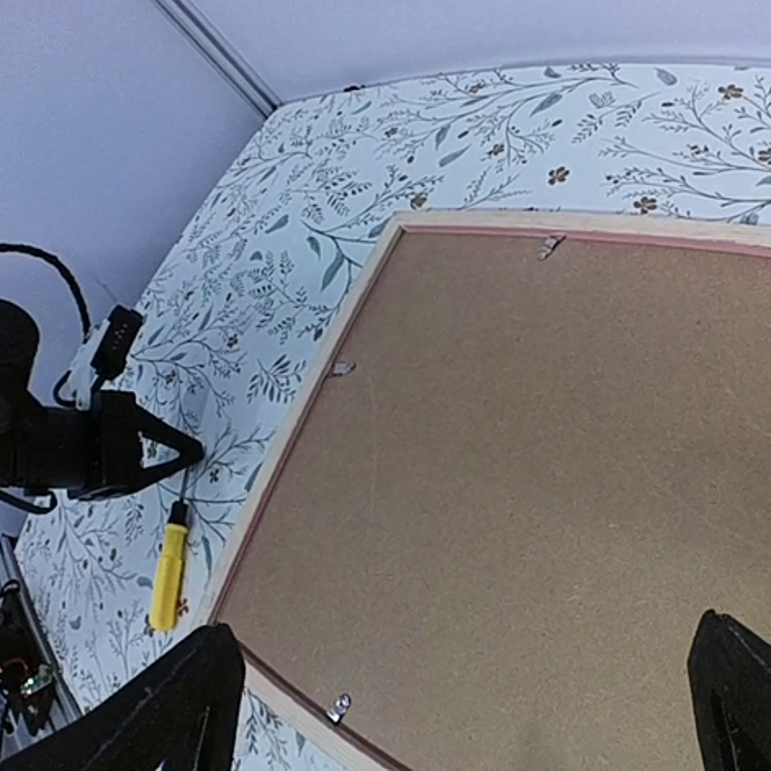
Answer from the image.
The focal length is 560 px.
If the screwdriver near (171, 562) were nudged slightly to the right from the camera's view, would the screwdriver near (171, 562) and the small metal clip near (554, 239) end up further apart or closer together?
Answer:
closer together
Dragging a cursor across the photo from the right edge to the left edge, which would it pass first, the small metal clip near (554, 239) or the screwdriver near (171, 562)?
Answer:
the small metal clip
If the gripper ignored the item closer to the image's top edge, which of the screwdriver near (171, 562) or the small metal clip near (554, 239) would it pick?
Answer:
the screwdriver
